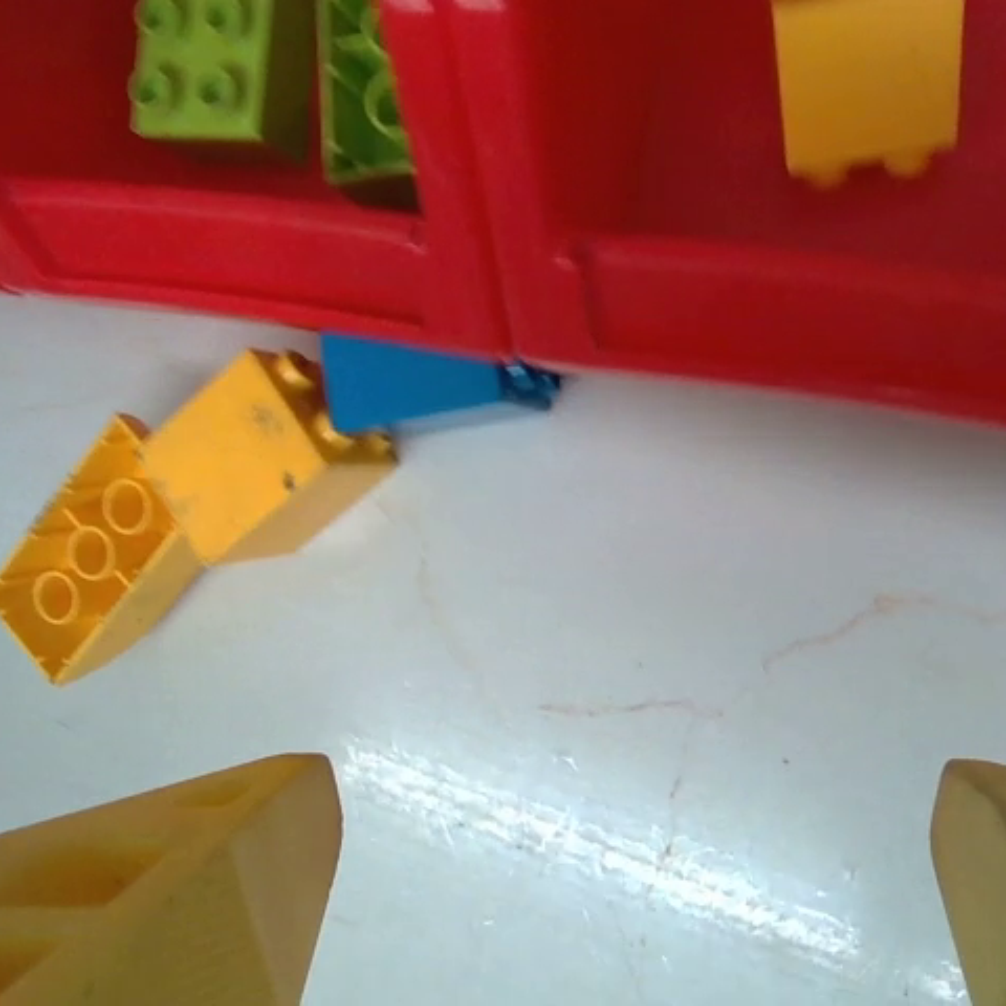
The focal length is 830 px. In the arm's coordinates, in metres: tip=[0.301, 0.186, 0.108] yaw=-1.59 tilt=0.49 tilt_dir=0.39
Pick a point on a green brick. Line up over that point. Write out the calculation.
Green brick: pixel (367, 151)
Spot straight below the gripper: (723, 645)
Offset right in the image ≈ -0.072 m
Offset up in the image ≈ 0.105 m
Image right, in the arm's axes = (cos(yaw), sin(yaw)) = (cos(-1.59), sin(-1.59)) = (-0.019, -1.000)
Image up, in the arm's axes = (-sin(yaw), cos(yaw)) = (1.000, -0.019)
Move = offset right × image right + offset up × image up = -0.072 × (-0.019, -1.000) + 0.105 × (1.000, -0.019) = (0.106, 0.070) m
Goal = tip + move = (0.301, 0.186) + (0.106, 0.070) = (0.407, 0.256) m
Length of the move = √(0.106² + 0.070²) = 0.127 m
Already lined up (within 0.02 m)? 0.127 ≥ 0.02, so no
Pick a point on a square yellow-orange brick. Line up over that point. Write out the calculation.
Square yellow-orange brick: pixel (250, 466)
Spot straight below the gripper: (723, 645)
Offset right in the image ≈ -0.099 m
Offset up in the image ≈ 0.039 m
Image right, in the arm's axes = (cos(yaw), sin(yaw)) = (cos(-1.59), sin(-1.59)) = (-0.019, -1.000)
Image up, in the arm's axes = (-sin(yaw), cos(yaw)) = (1.000, -0.019)
Move = offset right × image right + offset up × image up = -0.099 × (-0.019, -1.000) + 0.039 × (1.000, -0.019) = (0.041, 0.098) m
Goal = tip + move = (0.301, 0.186) + (0.041, 0.098) = (0.342, 0.284) m
Length of the move = √(0.041² + 0.098²) = 0.106 m
Already lined up (within 0.02 m)? 0.106 ≥ 0.02, so no
